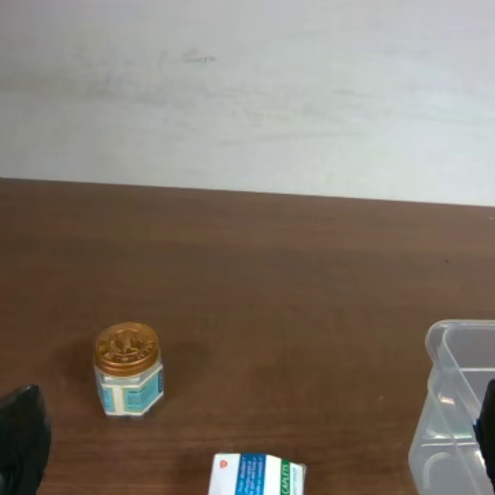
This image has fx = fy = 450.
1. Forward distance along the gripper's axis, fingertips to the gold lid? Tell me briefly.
Approximately 151 mm.
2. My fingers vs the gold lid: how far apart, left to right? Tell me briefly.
87 mm left to line up with the gold lid.
